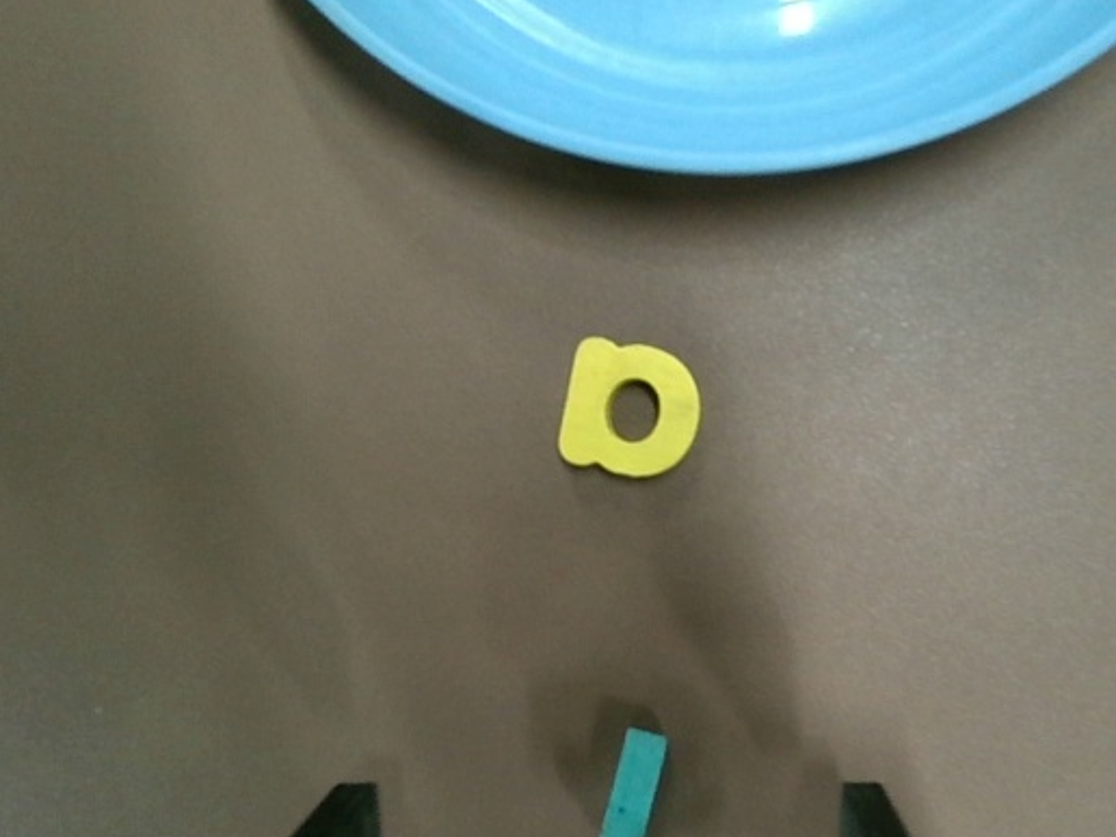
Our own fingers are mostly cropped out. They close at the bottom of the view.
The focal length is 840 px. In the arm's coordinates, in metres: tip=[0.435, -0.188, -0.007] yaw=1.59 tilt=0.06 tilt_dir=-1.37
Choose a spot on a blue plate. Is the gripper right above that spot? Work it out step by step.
Blue plate: at (697, 68)
Spot straight below the gripper: (611, 806)
Gap right in the picture ≈ 0.019 m
Gap up in the picture ≈ 0.140 m
Picture right, in the arm's axes = (cos(yaw), sin(yaw)) = (cos(1.59), sin(1.59)) = (-0.019, 1.000)
Picture up, in the arm's axes = (-sin(yaw), cos(yaw)) = (-1.000, -0.019)
Move = gap right × picture right + gap up × picture up = 0.019 × (-0.019, 1.000) + 0.140 × (-1.000, -0.019) = (-0.140, 0.016) m
Goal = tip + move = (0.435, -0.188) + (-0.140, 0.016) = (0.295, -0.172) m
Length of the move = √((-0.140)² + 0.016²) = 0.141 m
Lined up (within 0.02 m)? 0.141 ≥ 0.02, so no
